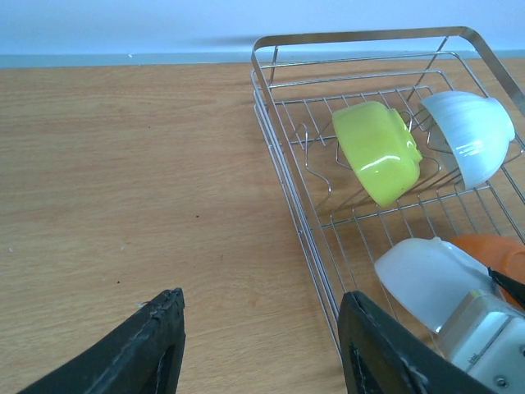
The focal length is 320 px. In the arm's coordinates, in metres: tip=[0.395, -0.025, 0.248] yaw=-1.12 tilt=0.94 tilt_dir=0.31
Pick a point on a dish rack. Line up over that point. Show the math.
Dish rack: pixel (345, 231)
Going straight down, the gripper lands at: (213, 343)
Gap right in the picture ≈ 0.145 m
Gap up in the picture ≈ 0.122 m
Picture right, in the arm's axes = (cos(yaw), sin(yaw)) = (cos(-1.12), sin(-1.12)) = (0.436, -0.900)
Picture up, in the arm's axes = (-sin(yaw), cos(yaw)) = (0.900, 0.436)
Move = gap right × picture right + gap up × picture up = 0.145 × (0.436, -0.900) + 0.122 × (0.900, 0.436) = (0.173, -0.077) m
Target = tip + move = (0.395, -0.025) + (0.173, -0.077) = (0.568, -0.102) m
Length of the move = √(0.173² + (-0.077)²) = 0.189 m
Lined up already (within 0.02 m)? 0.189 ≥ 0.02, so no
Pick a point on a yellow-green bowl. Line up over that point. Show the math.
Yellow-green bowl: pixel (374, 137)
Going straight down, the gripper lands at: (213, 343)
Gap right in the picture ≈ 0.123 m
Gap up in the picture ≈ 0.166 m
Picture right, in the arm's axes = (cos(yaw), sin(yaw)) = (cos(-1.12), sin(-1.12)) = (0.436, -0.900)
Picture up, in the arm's axes = (-sin(yaw), cos(yaw)) = (0.900, 0.436)
Move = gap right × picture right + gap up × picture up = 0.123 × (0.436, -0.900) + 0.166 × (0.900, 0.436) = (0.203, -0.038) m
Target = tip + move = (0.395, -0.025) + (0.203, -0.038) = (0.598, -0.063) m
Length of the move = √(0.203² + (-0.038)²) = 0.207 m
Lined up already (within 0.02 m)? 0.207 ≥ 0.02, so no
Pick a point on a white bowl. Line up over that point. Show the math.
White bowl: pixel (474, 129)
Going straight down, the gripper lands at: (213, 343)
Gap right in the picture ≈ 0.238 m
Gap up in the picture ≈ 0.196 m
Picture right, in the arm's axes = (cos(yaw), sin(yaw)) = (cos(-1.12), sin(-1.12)) = (0.436, -0.900)
Picture up, in the arm's axes = (-sin(yaw), cos(yaw)) = (0.900, 0.436)
Move = gap right × picture right + gap up × picture up = 0.238 × (0.436, -0.900) + 0.196 × (0.900, 0.436) = (0.280, -0.129) m
Target = tip + move = (0.395, -0.025) + (0.280, -0.129) = (0.675, -0.154) m
Length of the move = √(0.280² + (-0.129)²) = 0.308 m
Lined up already (within 0.02 m)? 0.308 ≥ 0.02, so no
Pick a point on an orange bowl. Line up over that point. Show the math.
Orange bowl: pixel (498, 252)
Going straight down, the gripper lands at: (213, 343)
Gap right in the picture ≈ 0.266 m
Gap up in the picture ≈ 0.083 m
Picture right, in the arm's axes = (cos(yaw), sin(yaw)) = (cos(-1.12), sin(-1.12)) = (0.436, -0.900)
Picture up, in the arm's axes = (-sin(yaw), cos(yaw)) = (0.900, 0.436)
Move = gap right × picture right + gap up × picture up = 0.266 × (0.436, -0.900) + 0.083 × (0.900, 0.436) = (0.191, -0.203) m
Target = tip + move = (0.395, -0.025) + (0.191, -0.203) = (0.586, -0.228) m
Length of the move = √(0.191² + (-0.203)²) = 0.279 m
Lined up already (within 0.02 m)? 0.279 ≥ 0.02, so no
